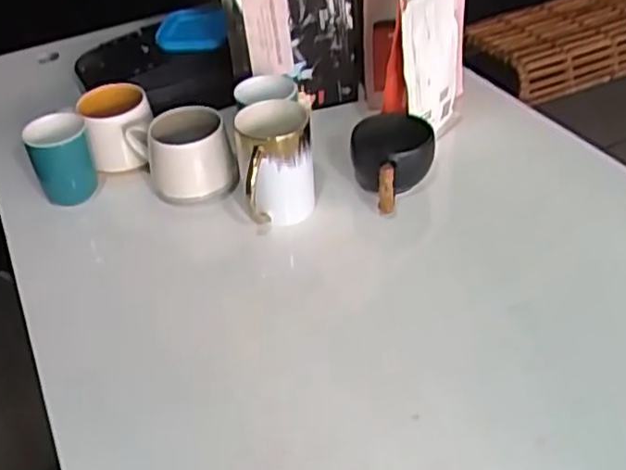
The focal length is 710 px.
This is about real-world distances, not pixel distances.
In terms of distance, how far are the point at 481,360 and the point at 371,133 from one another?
10.40 inches

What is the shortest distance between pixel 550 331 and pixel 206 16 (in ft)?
1.93

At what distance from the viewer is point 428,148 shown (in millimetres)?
698

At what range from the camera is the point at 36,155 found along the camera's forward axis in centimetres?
70.2

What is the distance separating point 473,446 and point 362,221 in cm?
29.1

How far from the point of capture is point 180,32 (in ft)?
3.07

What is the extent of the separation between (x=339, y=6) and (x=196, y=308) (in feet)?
1.22

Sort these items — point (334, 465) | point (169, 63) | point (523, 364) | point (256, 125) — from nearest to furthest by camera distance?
point (334, 465) → point (523, 364) → point (256, 125) → point (169, 63)

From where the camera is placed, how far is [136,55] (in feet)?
2.99

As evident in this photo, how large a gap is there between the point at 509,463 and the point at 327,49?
52.1 cm

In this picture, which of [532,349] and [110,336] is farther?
[110,336]

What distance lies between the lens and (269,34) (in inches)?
31.53

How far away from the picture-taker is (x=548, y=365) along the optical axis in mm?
550

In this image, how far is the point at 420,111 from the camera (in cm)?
76.6

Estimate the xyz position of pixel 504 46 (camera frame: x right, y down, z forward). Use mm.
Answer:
(548, -541, 2105)

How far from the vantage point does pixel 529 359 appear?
22.02 inches

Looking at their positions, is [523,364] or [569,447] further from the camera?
[523,364]

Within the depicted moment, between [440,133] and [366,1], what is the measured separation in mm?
166

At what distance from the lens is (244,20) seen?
79.1cm

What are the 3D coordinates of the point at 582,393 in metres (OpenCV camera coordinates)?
(0.191, 0.113, 0.525)

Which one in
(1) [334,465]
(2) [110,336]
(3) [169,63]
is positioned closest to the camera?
(1) [334,465]

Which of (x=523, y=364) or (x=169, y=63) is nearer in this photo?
(x=523, y=364)

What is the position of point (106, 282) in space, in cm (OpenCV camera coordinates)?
(-22.2, 5.1, 74.7)
